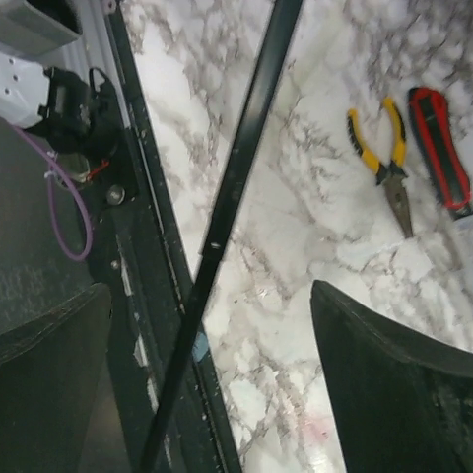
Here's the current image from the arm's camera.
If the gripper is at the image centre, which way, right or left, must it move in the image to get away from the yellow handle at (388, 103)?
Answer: left
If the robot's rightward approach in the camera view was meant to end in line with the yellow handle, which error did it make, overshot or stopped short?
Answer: stopped short
